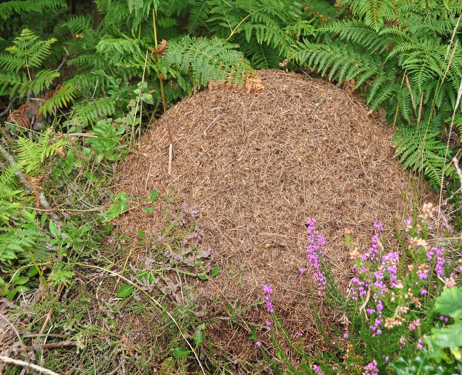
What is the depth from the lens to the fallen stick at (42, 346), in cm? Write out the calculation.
Edge pixels: (15, 349), (76, 343)
Physical span across the line of sight ≈ 37.7 cm
Apparent span = √((76 - 15)² + (349 - 343)²) = 61 px
Focal length ≈ 330 px
Depth = focal length × physical span / apparent span = 330 × 37.7 / 61 = 204.0 cm
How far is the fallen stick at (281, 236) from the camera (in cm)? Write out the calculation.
Edge pixels: (258, 233), (302, 238)
Physical span across the line of sight ≈ 31.4 cm
Apparent span = √((302 - 258)² + (238 - 233)²) = 44 px
Depth = focal length × physical span / apparent span = 330 × 31.4 / 44 = 235.5 cm
